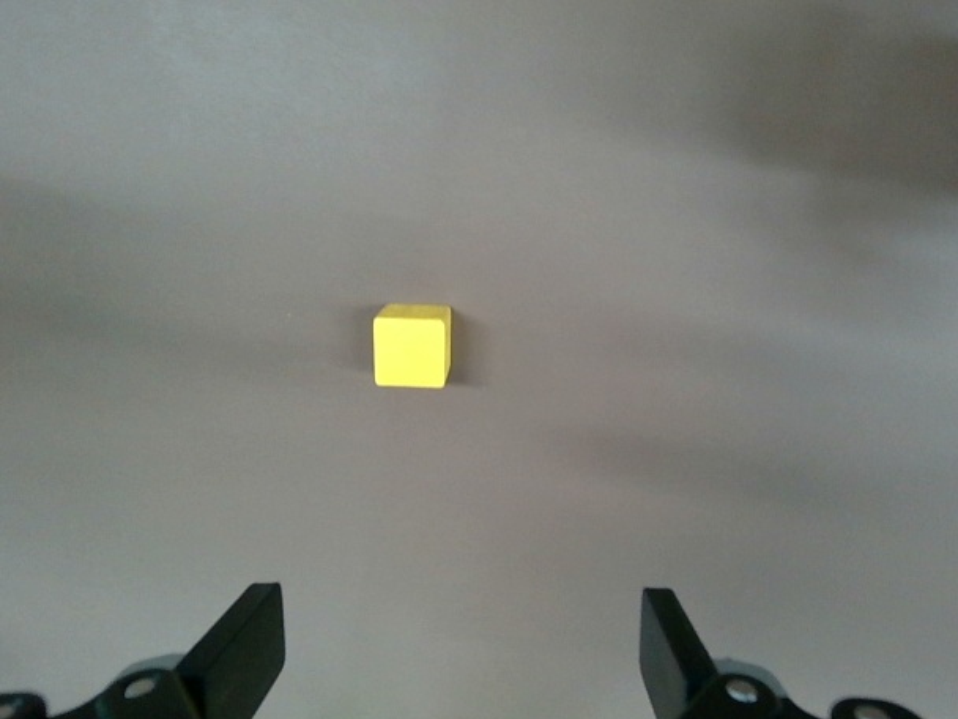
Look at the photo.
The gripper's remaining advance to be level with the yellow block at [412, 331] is 0.267 m.
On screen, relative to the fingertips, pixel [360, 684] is lower.
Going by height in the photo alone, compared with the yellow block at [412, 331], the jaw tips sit lower.
